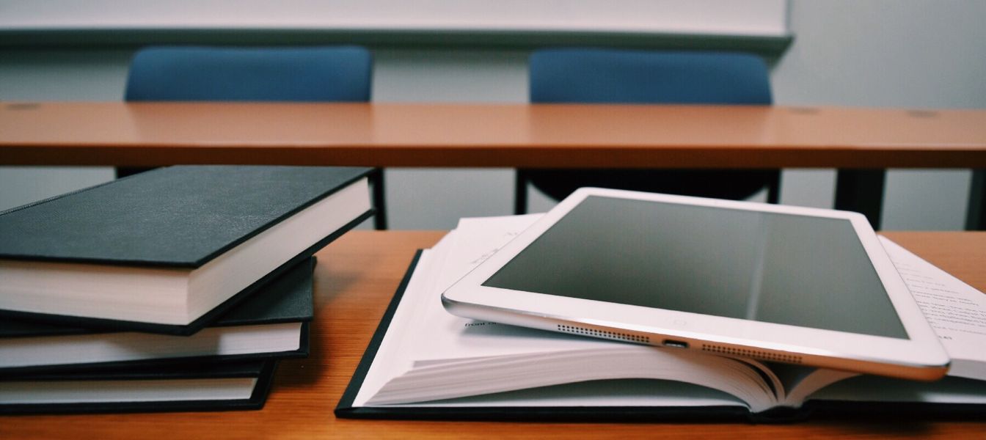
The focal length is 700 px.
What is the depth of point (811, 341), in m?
0.17
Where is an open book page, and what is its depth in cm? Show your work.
Location: (526, 352)
Endpoints: (392, 323), (774, 391)
Apparent size = sqrt((774 - 392)**2 + (391 - 323)**2) = 388 px
Physical size ~ 10.5 cm
Depth = focal length * physical size / apparent size = 700 * 10.5 / 388 = 18.9 cm
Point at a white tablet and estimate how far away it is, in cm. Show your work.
Location: (710, 283)
Endpoints: (446, 291), (919, 311)
Apparent size = sqrt((919 - 446)**2 + (311 - 291)**2) = 473 px
Physical size ~ 13.9 cm
Depth = focal length * physical size / apparent size = 700 * 13.9 / 473 = 20.6 cm
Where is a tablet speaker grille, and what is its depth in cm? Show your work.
Location: (753, 353)
Endpoints: (702, 347), (801, 360)
Apparent size = sqrt((801 - 702)**2 + (360 - 347)**2) = 100 px
Physical size ~ 2.5 cm
Depth = focal length * physical size / apparent size = 700 * 2.5 / 100 = 17.5 cm
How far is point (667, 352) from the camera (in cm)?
18.2
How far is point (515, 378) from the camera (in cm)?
18.7
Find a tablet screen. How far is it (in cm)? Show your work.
Location: (708, 263)
Endpoints: (527, 246), (882, 287)
Apparent size = sqrt((882 - 527)**2 + (287 - 246)**2) = 357 px
Physical size ~ 11.3 cm
Depth = focal length * physical size / apparent size = 700 * 11.3 / 357 = 22.2 cm
